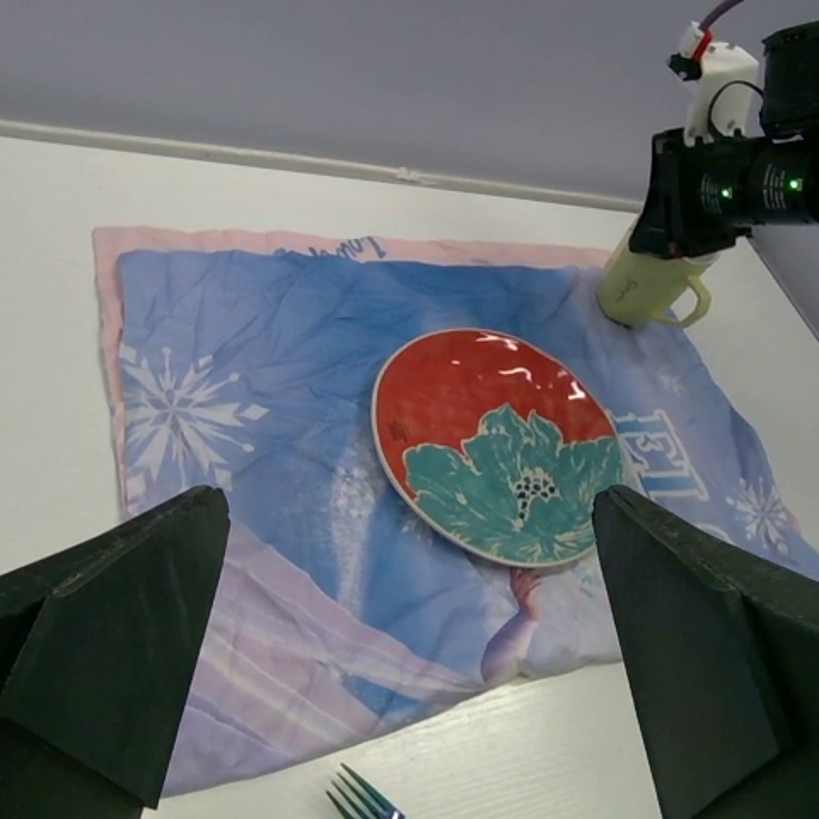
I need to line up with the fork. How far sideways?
left: 0.036 m

